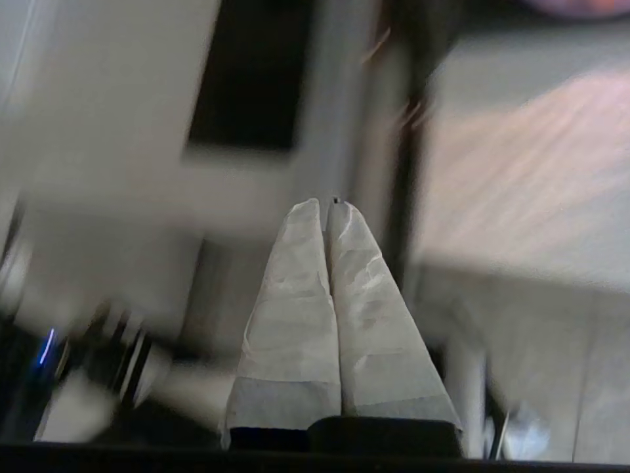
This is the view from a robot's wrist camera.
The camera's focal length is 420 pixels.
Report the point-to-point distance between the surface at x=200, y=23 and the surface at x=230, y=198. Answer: 34.3cm.
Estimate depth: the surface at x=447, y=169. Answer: 51.8cm.
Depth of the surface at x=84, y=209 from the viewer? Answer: 75.4cm.
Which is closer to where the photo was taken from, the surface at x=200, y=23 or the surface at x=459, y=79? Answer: The surface at x=459, y=79.
